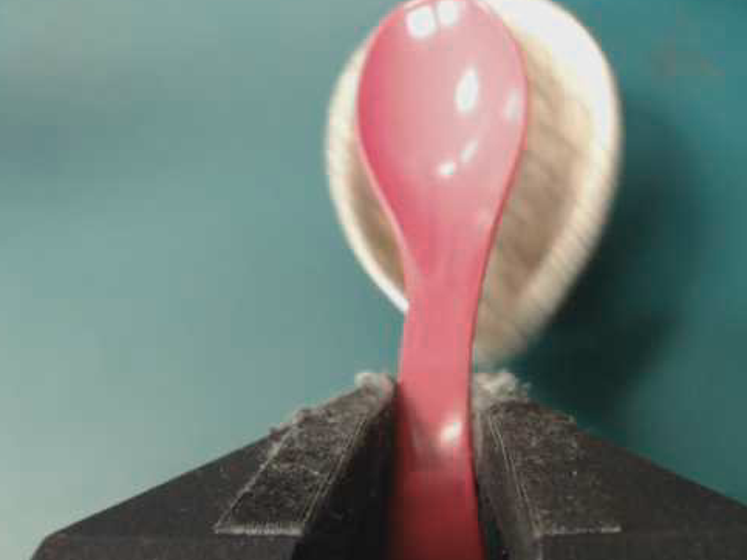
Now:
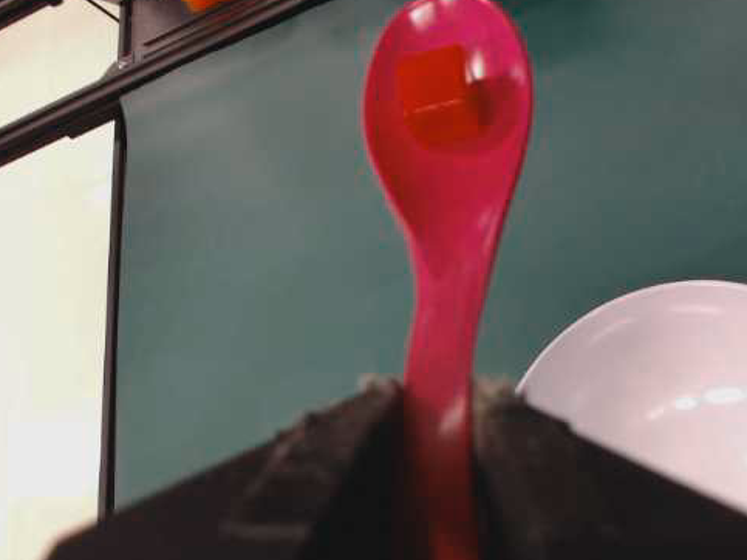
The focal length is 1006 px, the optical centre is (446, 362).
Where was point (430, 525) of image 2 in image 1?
moved
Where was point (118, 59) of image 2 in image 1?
out of view
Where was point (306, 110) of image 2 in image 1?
out of view
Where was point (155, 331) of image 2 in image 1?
out of view
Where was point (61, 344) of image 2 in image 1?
out of view
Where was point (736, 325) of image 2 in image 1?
out of view
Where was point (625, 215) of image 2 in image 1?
out of view
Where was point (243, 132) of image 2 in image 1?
out of view
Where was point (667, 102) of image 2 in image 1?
out of view
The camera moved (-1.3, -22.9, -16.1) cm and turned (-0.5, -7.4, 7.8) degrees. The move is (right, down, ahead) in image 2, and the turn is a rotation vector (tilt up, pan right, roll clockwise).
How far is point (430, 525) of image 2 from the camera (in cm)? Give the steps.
Match in image 1: it moved, so can't triangulate
Depth by eye ≈ 15.1 cm
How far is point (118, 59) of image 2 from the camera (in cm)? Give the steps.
Match in image 1: out of view, so can't triangulate
Depth by eye ≈ 76.8 cm
